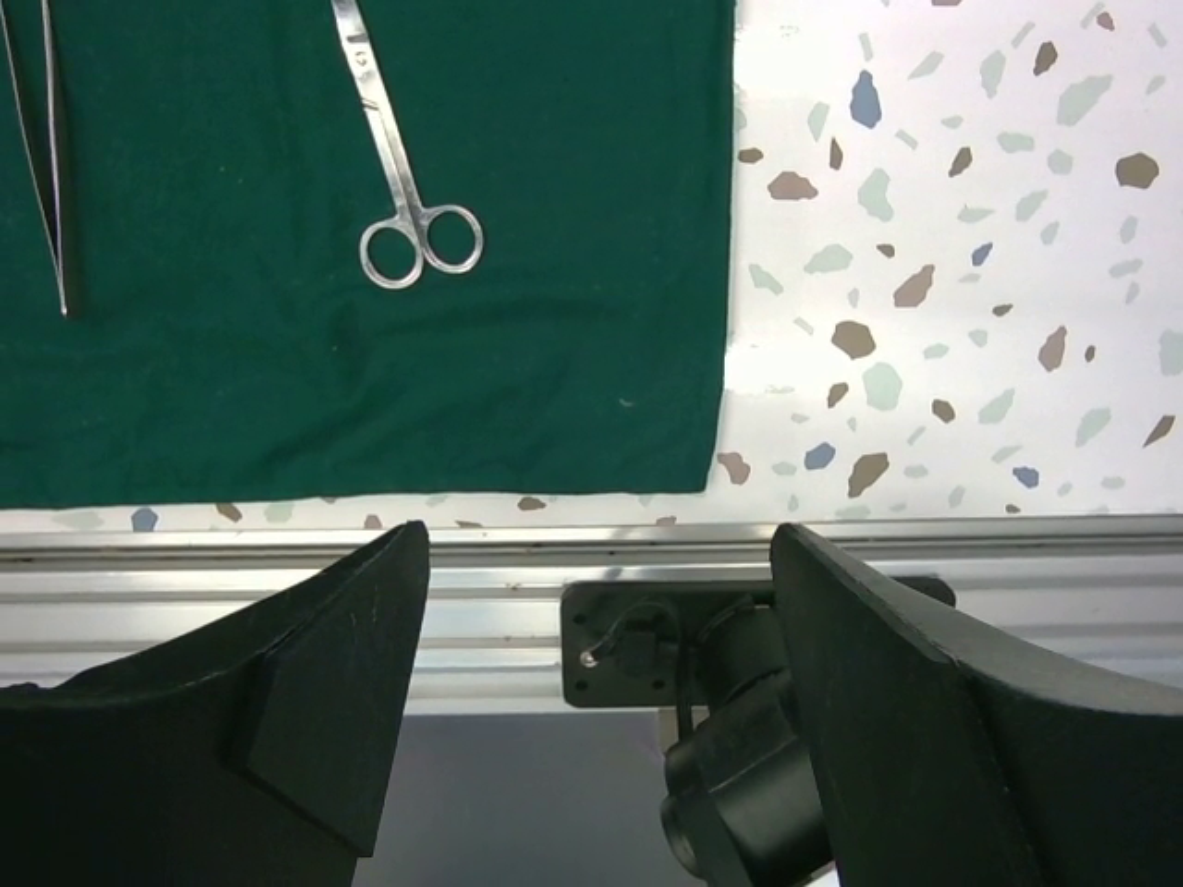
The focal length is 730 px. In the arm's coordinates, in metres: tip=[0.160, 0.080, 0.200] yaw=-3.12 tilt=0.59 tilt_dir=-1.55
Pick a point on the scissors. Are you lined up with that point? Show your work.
Scissors: pixel (398, 157)
Going straight down, the gripper lands at: (603, 375)
Error right in the image ≈ -0.085 m
Error up in the image ≈ 0.093 m
Image right, in the arm's axes = (cos(yaw), sin(yaw)) = (cos(-3.12), sin(-3.12)) = (-1.000, -0.022)
Image up, in the arm's axes = (-sin(yaw), cos(yaw)) = (0.022, -1.000)
Move = error right · image right + error up · image up = -0.085 · (-1.000, -0.022) + 0.093 · (0.022, -1.000) = (0.087, -0.091) m
New position = tip + move = (0.160, 0.080) + (0.087, -0.091) = (0.247, -0.011) m
Distance to move = √(0.087² + (-0.091)²) = 0.126 m
Lined up (within 0.02 m)? 0.126 ≥ 0.02, so no
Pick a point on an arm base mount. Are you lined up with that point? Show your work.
Arm base mount: pixel (721, 740)
Going straight down, the gripper lands at: (603, 375)
Error right in the image ≈ 0.044 m
Error up in the image ≈ -0.115 m
Image right, in the arm's axes = (cos(yaw), sin(yaw)) = (cos(-3.12), sin(-3.12)) = (-1.000, -0.022)
Image up, in the arm's axes = (-sin(yaw), cos(yaw)) = (0.022, -1.000)
Move = error right · image right + error up · image up = 0.044 · (-1.000, -0.022) + (-0.115) · (0.022, -1.000) = (-0.047, 0.114) m
New position = tip + move = (0.160, 0.080) + (-0.047, 0.114) = (0.113, 0.194) m
Distance to move = √((-0.047)² + 0.114²) = 0.123 m
Lined up (within 0.02 m)? 0.123 ≥ 0.02, so no
